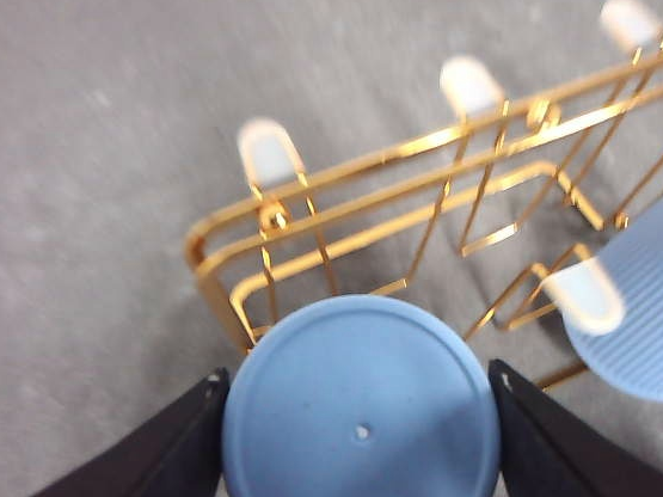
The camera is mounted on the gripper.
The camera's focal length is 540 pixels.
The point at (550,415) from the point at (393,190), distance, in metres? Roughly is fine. ~0.08 metres
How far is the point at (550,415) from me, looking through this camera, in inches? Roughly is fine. ~4 inches
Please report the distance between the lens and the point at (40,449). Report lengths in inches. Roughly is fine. ~12 inches
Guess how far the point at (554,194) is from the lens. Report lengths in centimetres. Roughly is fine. ~36 centimetres
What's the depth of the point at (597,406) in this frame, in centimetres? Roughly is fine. ~30 centimetres
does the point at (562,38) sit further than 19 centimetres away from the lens Yes
